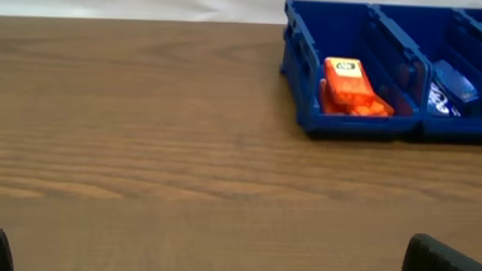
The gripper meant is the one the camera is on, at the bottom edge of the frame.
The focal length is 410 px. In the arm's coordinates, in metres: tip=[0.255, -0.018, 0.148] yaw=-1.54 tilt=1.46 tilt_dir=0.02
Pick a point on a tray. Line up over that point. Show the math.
Tray: at (434, 126)
Spot straight below the gripper: below the picture
Offset right in the picture ≈ 0.202 m
Offset up in the picture ≈ 0.245 m
Picture right, in the arm's axes = (cos(yaw), sin(yaw)) = (cos(-1.54), sin(-1.54)) = (0.031, -1.000)
Picture up, in the arm's axes = (-sin(yaw), cos(yaw)) = (1.000, 0.031)
Move = offset right × picture right + offset up × picture up = 0.202 × (0.031, -1.000) + 0.245 × (1.000, 0.031) = (0.251, -0.194) m
Target = tip + move = (0.255, -0.018) + (0.251, -0.194) = (0.506, -0.212) m
Length of the move = √(0.251² + (-0.194)²) = 0.317 m
Already lined up (within 0.02 m)? 0.317 ≥ 0.02, so no
